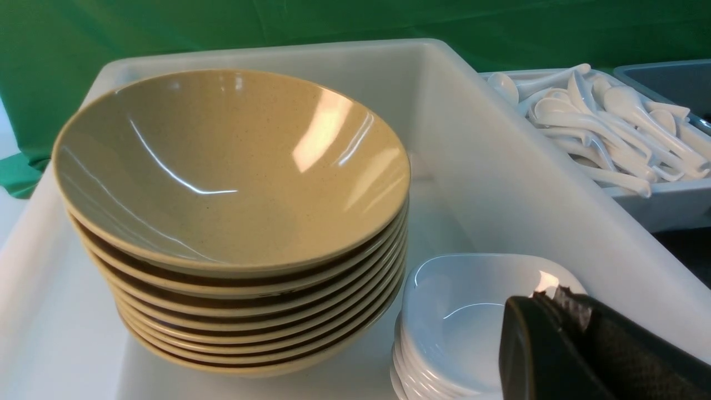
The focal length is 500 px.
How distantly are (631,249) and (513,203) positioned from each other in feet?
0.455

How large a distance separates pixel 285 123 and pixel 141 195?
0.127 m

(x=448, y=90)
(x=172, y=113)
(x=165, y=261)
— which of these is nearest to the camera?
(x=165, y=261)

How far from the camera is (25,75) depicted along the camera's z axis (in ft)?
2.116

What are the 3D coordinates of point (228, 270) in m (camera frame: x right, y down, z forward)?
(-0.062, 0.031, 0.242)

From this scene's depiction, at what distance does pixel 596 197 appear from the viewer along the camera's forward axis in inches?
14.40

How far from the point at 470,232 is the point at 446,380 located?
25.8 cm

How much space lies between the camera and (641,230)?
0.330 m

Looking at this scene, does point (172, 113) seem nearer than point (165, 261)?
No

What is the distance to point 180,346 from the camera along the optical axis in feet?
0.924

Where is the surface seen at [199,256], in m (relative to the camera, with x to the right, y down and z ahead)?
(-0.106, 0.034, 0.336)

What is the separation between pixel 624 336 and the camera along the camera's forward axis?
0.095 metres

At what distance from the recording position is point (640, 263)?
315 mm

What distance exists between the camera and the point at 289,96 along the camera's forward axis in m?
0.413

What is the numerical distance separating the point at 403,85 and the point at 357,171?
0.308 m

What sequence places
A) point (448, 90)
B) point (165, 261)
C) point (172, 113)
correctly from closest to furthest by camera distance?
point (165, 261)
point (172, 113)
point (448, 90)

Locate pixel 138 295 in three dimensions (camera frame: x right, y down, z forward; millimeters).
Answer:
(-117, 48, 269)

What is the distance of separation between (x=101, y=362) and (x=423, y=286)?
0.818ft

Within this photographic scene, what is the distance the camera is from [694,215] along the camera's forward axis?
0.519 metres

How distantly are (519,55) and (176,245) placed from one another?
1.910ft

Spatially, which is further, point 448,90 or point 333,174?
point 448,90

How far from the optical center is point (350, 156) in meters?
0.386

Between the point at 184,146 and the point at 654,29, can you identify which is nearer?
the point at 184,146
